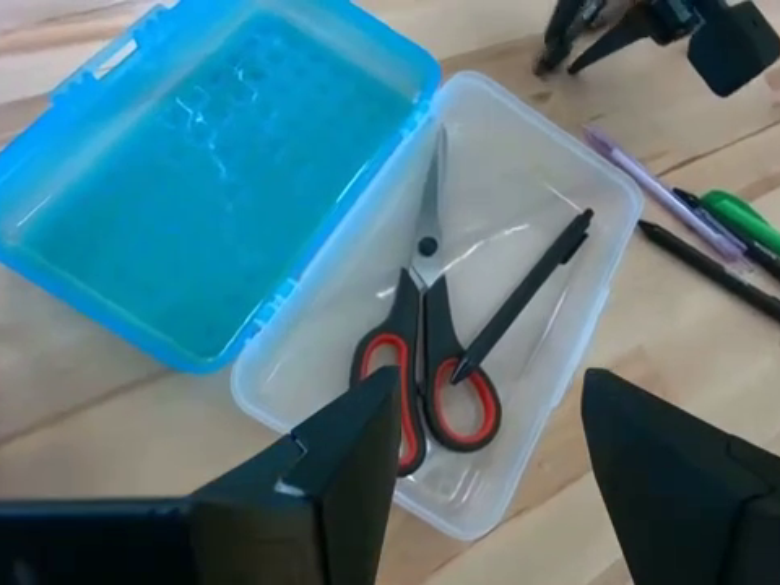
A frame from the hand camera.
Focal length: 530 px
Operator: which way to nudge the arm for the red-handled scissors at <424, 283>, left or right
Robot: For the red-handled scissors at <424, 283>, it's left.
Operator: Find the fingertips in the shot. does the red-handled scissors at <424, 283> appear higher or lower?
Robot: In the shot, the red-handled scissors at <424, 283> appears higher than the fingertips.
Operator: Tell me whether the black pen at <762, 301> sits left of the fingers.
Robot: no
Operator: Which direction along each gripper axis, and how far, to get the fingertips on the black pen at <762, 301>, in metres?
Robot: The gripper should go 0.198 metres right, 0.063 metres down and 0.227 metres forward.
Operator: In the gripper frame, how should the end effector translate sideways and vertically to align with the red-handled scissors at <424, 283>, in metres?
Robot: Go 0.022 metres left and 0.036 metres down.
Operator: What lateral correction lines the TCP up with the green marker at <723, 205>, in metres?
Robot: 0.180 metres right, approximately.
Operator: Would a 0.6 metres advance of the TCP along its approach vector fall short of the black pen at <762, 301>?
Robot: no
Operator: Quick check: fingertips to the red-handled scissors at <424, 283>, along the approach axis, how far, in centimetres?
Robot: Approx. 18.1 centimetres.
